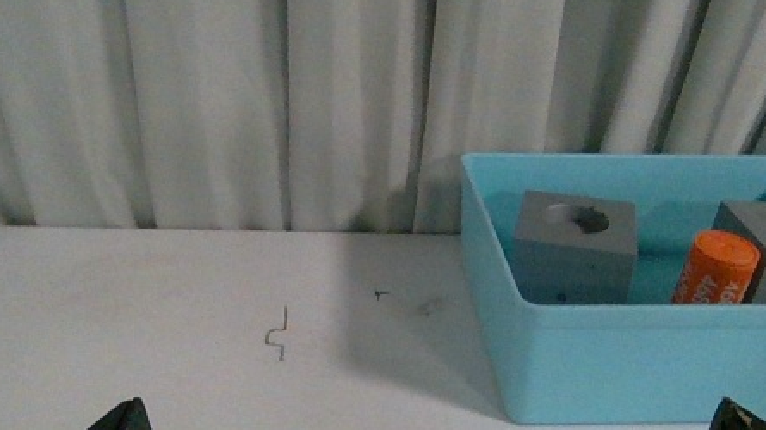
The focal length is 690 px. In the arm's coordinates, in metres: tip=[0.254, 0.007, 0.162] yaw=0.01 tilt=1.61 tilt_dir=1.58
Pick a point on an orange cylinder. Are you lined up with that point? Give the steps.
Orange cylinder: at (722, 262)
Going straight down, the gripper lands: below the picture
Error right in the picture ≈ 0.245 m
Error up in the picture ≈ 0.324 m
Picture right, in the arm's axes = (cos(yaw), sin(yaw)) = (cos(0.01), sin(0.01)) = (1.000, 0.010)
Picture up, in the arm's axes = (-sin(yaw), cos(yaw)) = (-0.010, 1.000)
Move = error right × picture right + error up × picture up = 0.245 × (1.000, 0.010) + 0.324 × (-0.010, 1.000) = (0.242, 0.326) m
Goal = tip + move = (0.254, 0.007) + (0.242, 0.326) = (0.496, 0.333) m
Length of the move = √(0.242² + 0.326²) = 0.406 m
Lined up (within 0.02 m)? 0.406 ≥ 0.02, so no
